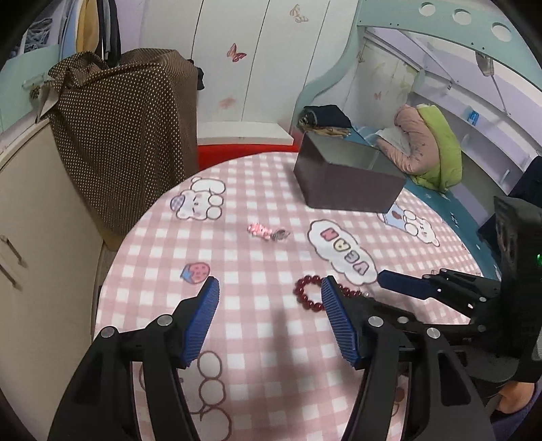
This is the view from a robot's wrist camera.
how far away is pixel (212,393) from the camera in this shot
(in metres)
Approximately 0.107 m.

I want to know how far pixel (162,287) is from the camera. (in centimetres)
Roughly 15.6 cm from the viewpoint.

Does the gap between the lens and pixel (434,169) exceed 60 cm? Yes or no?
Yes.

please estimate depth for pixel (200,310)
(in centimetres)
I'd say 8.7 cm.

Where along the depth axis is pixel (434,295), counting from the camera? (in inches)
Its depth is about 5.3 in.

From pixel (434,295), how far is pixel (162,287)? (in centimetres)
I'd say 23.6 cm.

